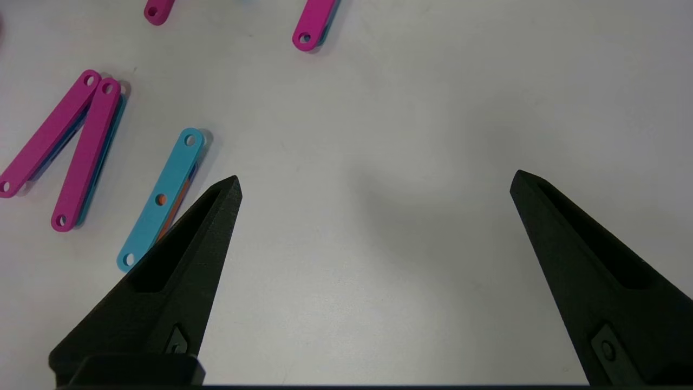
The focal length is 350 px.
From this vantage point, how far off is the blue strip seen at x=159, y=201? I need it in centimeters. 26.9
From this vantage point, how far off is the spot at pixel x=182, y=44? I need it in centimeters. 29.4
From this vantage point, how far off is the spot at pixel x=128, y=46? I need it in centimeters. 30.2
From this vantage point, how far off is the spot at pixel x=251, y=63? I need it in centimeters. 28.2
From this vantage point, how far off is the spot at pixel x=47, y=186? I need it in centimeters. 29.6
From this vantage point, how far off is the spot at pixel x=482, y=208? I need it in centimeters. 24.0
